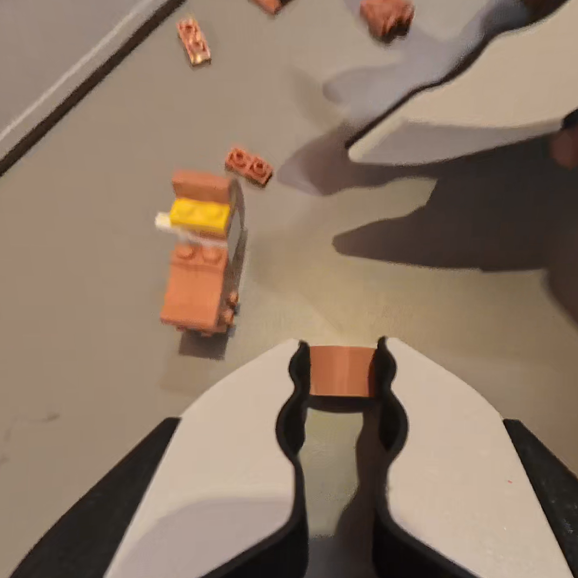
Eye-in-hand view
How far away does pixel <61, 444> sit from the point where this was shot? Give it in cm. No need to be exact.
15
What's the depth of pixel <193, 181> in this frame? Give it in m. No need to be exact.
0.14
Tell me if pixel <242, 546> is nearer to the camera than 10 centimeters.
Yes.
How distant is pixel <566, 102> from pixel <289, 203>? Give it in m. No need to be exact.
0.09
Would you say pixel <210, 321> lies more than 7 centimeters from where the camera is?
Yes.
